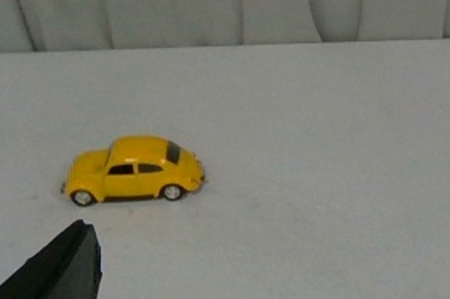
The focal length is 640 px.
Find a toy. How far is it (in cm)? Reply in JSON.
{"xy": [141, 167], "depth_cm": 46.0}
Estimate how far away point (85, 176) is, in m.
0.466
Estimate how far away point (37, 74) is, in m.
0.677
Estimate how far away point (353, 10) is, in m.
0.664
